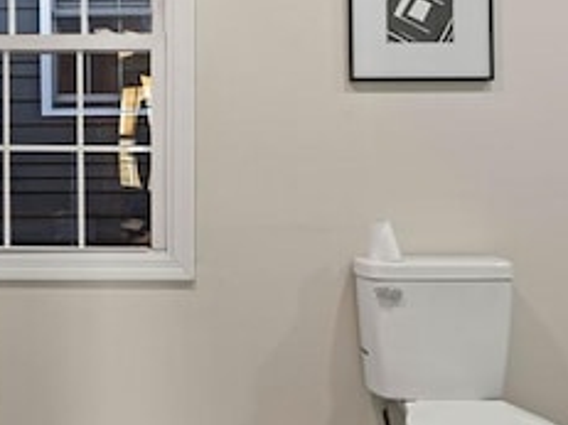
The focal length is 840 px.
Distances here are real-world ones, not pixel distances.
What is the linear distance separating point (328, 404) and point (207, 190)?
763 mm

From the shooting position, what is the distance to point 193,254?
264 cm

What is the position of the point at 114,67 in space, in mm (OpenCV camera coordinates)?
(-558, -476, 2680)

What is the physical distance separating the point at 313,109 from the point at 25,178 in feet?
3.18

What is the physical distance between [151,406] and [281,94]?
3.48ft

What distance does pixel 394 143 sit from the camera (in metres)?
2.67

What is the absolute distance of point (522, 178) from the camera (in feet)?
8.89

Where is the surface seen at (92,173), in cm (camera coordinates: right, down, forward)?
(-64, -13, 272)

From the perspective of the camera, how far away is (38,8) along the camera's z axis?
105 inches

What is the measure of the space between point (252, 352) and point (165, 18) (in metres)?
1.09

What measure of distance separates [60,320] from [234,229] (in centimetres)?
62

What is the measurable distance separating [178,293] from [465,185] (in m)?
0.96

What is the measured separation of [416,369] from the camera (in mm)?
2475

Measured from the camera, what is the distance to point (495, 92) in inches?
106

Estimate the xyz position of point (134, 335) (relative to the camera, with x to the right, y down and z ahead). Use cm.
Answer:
(-48, 39, 264)

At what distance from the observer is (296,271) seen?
2665 millimetres

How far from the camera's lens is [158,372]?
2647 mm

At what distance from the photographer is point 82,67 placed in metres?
2.68
